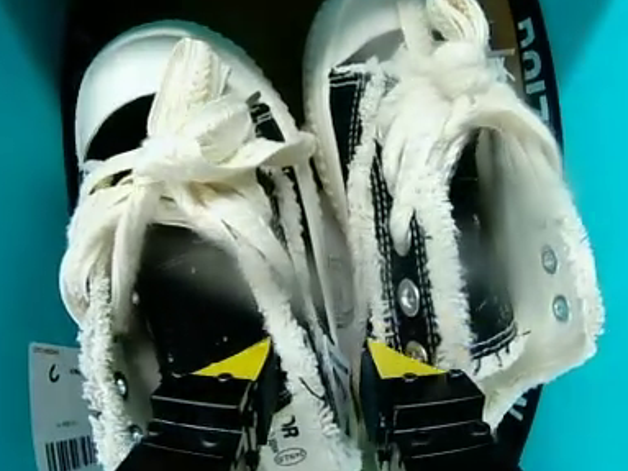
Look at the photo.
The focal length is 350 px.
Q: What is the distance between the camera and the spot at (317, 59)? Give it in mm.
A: Close to 131mm.
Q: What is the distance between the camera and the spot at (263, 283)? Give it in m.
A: Its depth is about 0.092m.
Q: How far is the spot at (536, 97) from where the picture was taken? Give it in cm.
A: 16.4cm from the camera.
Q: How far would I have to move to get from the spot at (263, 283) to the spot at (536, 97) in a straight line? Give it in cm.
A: My estimate is 18.8cm.
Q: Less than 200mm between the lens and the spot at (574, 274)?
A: Yes.
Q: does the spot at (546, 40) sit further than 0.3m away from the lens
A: No.
